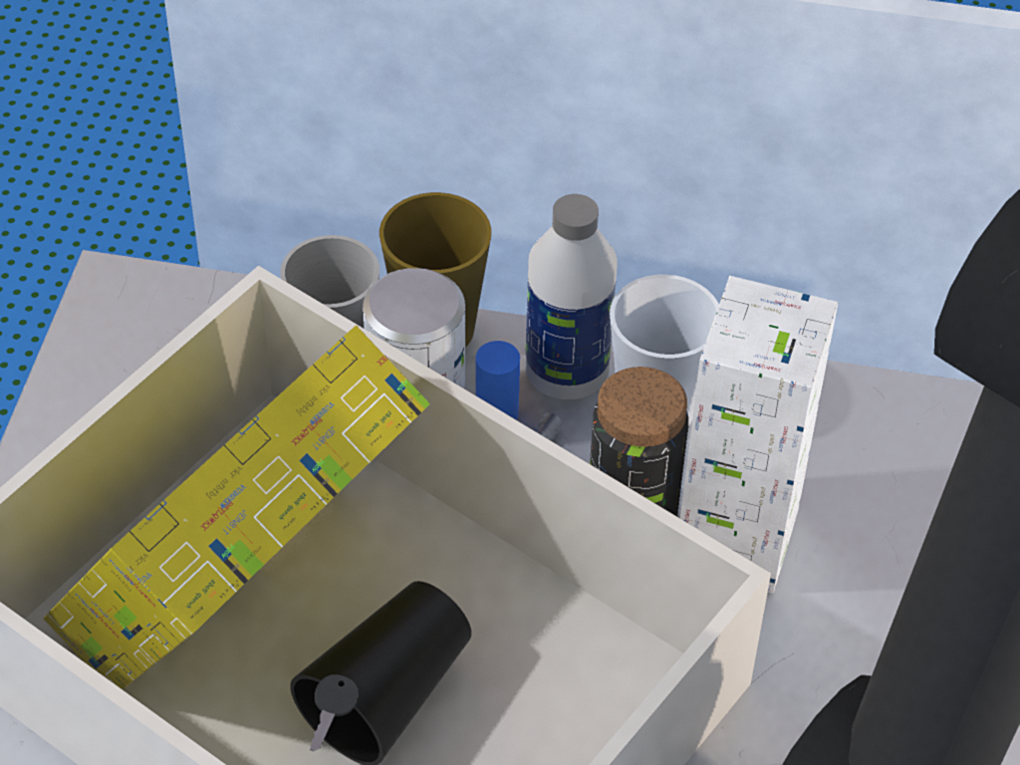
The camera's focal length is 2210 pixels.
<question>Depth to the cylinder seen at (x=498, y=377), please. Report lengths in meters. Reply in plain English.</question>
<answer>From the lens, the cylinder seen at (x=498, y=377) is about 1.47 meters away.</answer>
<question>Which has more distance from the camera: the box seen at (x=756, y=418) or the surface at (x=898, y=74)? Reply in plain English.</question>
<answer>Of the two, the surface at (x=898, y=74) and the box seen at (x=756, y=418), the farther is the surface at (x=898, y=74).</answer>
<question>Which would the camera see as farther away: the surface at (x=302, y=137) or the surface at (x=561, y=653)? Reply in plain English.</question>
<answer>From the camera's viewpoint, the farther of the surface at (x=302, y=137) and the surface at (x=561, y=653) is the surface at (x=302, y=137).</answer>
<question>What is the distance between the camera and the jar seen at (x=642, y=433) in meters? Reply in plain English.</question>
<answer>From where the picture was taken, the jar seen at (x=642, y=433) is about 1.34 meters away.</answer>
